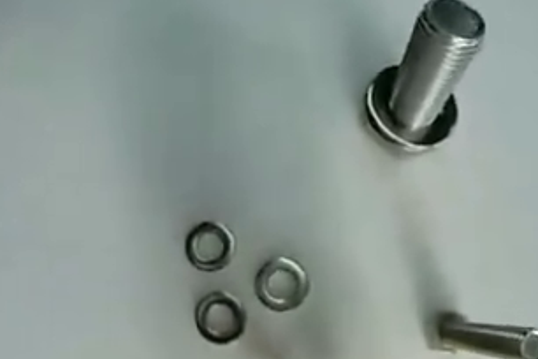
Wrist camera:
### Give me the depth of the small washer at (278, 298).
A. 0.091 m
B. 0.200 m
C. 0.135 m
C.

